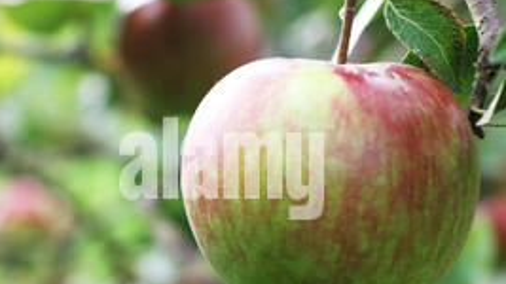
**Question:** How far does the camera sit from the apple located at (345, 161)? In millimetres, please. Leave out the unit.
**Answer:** 365

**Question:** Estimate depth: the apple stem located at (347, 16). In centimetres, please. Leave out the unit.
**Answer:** 37.8

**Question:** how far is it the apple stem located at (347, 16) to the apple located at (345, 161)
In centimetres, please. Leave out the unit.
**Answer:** 3.9

